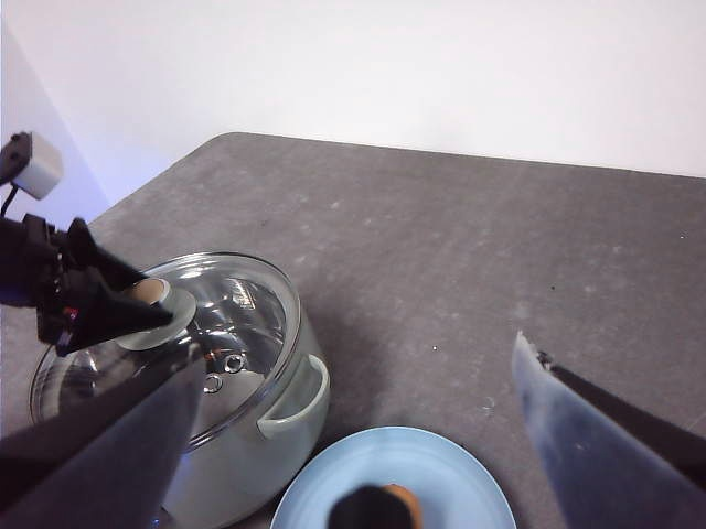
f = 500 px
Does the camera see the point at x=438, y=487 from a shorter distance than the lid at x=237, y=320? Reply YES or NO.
YES.
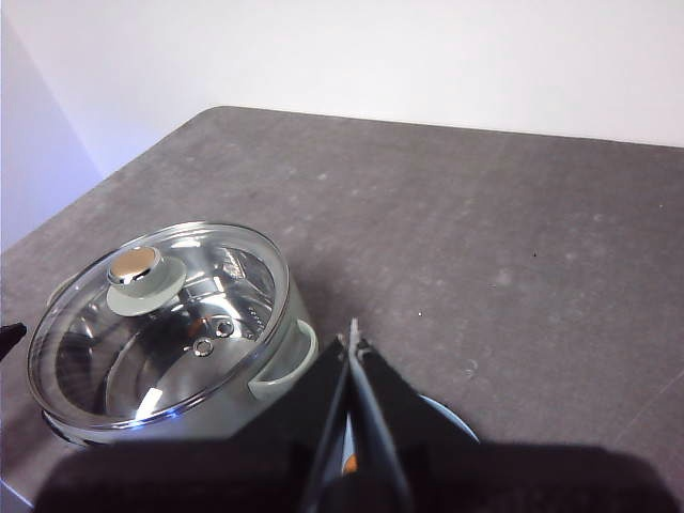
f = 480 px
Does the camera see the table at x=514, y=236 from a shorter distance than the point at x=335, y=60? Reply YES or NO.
YES.
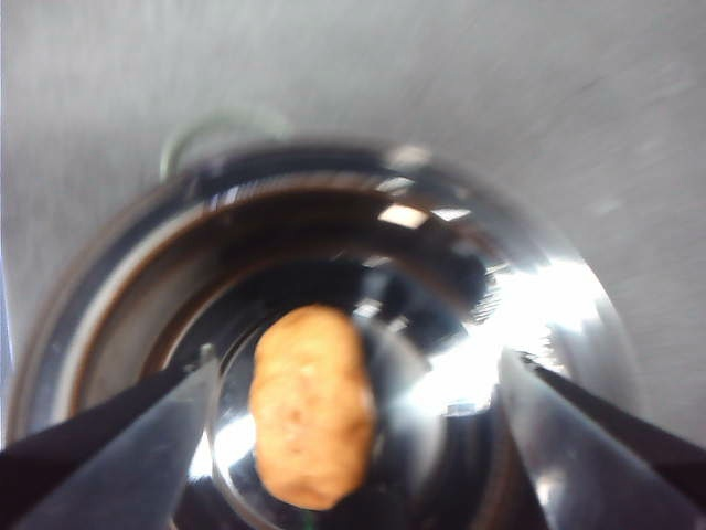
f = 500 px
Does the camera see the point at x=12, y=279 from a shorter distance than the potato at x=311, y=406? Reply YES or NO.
NO.
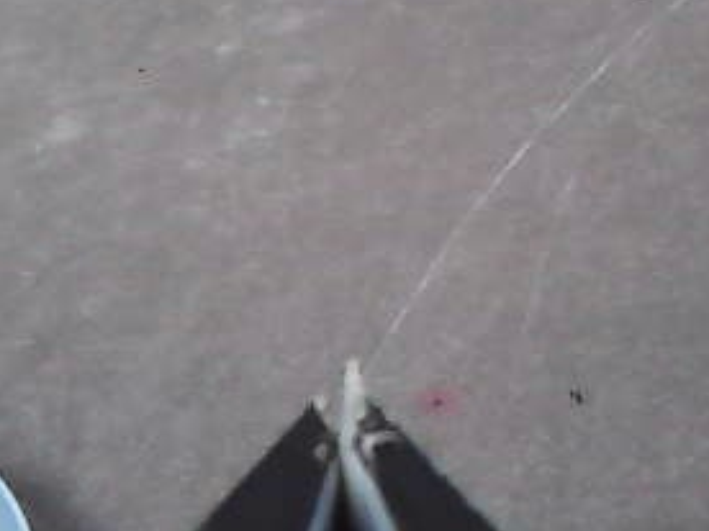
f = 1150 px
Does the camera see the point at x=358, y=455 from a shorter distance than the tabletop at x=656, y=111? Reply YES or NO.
YES.
